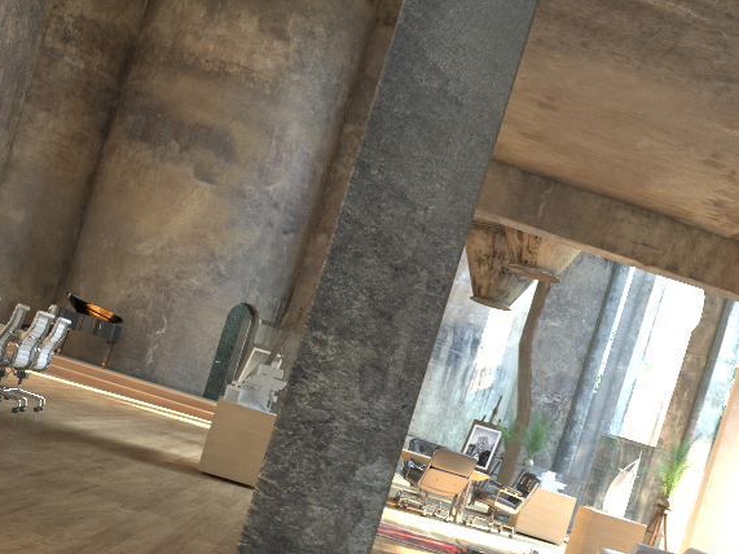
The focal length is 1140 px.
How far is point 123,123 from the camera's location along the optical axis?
26457mm

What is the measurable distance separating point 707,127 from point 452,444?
56.0 ft

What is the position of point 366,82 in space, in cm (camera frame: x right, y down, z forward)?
(-3, -447, 2774)

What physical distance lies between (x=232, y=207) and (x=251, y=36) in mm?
3651

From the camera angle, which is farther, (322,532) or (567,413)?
(567,413)

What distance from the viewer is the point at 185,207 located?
25.3 meters

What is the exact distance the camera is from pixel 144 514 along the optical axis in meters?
6.83

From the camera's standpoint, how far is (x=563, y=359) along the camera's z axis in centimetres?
1814

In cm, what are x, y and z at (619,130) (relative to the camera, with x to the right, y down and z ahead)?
(208, -121, 964)

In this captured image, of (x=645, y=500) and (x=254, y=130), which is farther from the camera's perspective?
(x=645, y=500)

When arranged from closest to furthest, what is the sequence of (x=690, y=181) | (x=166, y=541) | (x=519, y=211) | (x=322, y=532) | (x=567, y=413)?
1. (x=322, y=532)
2. (x=166, y=541)
3. (x=690, y=181)
4. (x=519, y=211)
5. (x=567, y=413)

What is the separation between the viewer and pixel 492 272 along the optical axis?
20.8 m

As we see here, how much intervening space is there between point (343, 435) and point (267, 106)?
2237cm

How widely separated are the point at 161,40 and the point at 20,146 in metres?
3.83

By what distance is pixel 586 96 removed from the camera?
911 cm

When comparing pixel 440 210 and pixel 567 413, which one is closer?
pixel 440 210

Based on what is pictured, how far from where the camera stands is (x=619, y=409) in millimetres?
28699

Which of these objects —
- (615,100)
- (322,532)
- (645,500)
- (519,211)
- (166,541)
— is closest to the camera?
(322,532)

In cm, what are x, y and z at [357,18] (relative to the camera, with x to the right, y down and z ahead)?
(-22, -574, 2708)

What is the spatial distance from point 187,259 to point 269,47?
4.92 m

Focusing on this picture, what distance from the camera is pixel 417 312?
13.0ft

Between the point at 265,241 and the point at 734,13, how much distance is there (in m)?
19.6

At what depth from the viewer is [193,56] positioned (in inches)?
1017
